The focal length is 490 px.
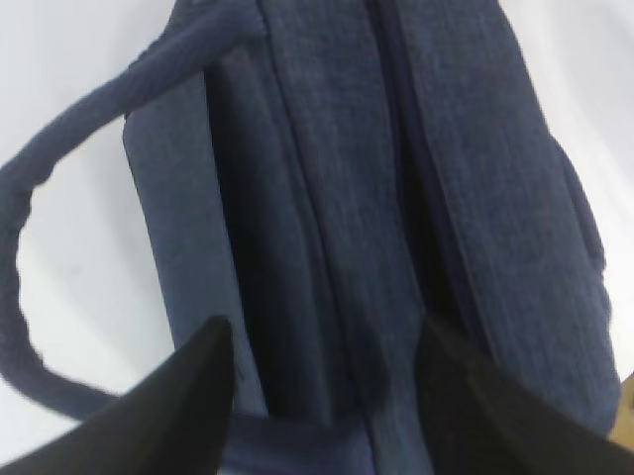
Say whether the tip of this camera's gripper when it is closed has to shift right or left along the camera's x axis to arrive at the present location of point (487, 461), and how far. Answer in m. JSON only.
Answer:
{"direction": "right", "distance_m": 0.024}

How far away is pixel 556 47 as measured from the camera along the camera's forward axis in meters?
0.427

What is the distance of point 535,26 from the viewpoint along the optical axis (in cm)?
42.3

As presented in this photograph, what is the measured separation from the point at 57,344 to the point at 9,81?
0.149 m

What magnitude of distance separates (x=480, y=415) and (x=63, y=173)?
268 millimetres

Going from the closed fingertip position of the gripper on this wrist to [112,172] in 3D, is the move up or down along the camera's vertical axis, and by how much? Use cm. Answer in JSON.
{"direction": "up", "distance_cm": 6.4}

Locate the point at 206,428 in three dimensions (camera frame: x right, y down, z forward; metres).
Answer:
(-0.021, 0.040, 0.094)

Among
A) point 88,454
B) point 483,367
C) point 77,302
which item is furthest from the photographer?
point 77,302

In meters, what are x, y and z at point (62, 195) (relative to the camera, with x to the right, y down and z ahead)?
(-0.143, -0.015, 0.277)

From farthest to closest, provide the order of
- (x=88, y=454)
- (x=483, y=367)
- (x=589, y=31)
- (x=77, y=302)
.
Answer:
(x=589, y=31) → (x=77, y=302) → (x=483, y=367) → (x=88, y=454)

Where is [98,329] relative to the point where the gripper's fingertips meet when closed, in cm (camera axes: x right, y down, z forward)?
(-12.3, 2.4, 15.1)

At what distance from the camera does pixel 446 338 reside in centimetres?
10.4

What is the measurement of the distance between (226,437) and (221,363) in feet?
0.066

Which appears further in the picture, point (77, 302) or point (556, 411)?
point (77, 302)

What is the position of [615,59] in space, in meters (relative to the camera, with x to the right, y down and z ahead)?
(0.268, -0.145, 0.441)

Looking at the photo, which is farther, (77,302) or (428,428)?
(77,302)

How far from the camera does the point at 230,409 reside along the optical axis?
0.113m

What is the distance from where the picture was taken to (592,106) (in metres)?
0.440

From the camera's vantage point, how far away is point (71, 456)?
0.208ft

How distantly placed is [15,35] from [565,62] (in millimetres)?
418

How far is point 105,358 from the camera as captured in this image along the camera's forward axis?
269mm

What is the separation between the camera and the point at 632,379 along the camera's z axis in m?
0.422

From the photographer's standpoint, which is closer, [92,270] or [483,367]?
[483,367]

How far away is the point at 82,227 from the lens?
27.7 cm

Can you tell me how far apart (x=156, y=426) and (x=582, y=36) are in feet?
1.581

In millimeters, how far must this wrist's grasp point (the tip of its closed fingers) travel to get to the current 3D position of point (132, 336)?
192

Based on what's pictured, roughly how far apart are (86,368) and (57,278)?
0.051 meters
